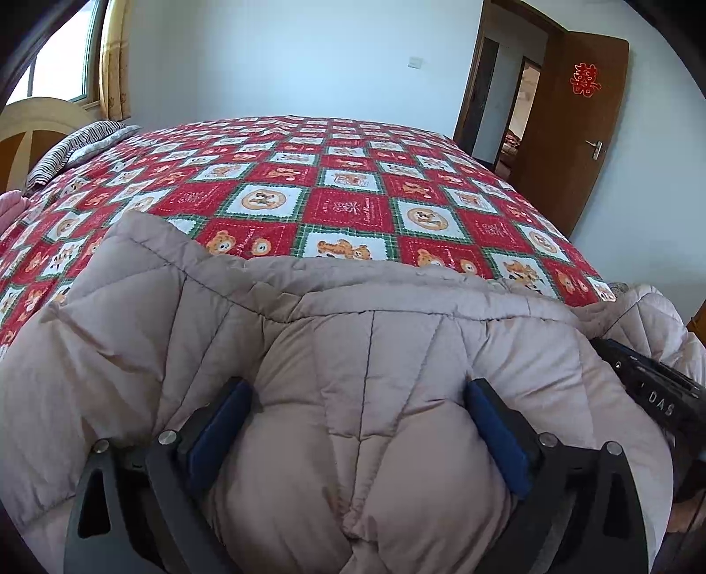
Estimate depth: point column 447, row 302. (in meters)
0.12
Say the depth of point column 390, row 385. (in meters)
0.10
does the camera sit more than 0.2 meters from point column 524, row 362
Nope.
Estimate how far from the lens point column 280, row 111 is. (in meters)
1.50
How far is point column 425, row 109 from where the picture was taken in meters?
1.58
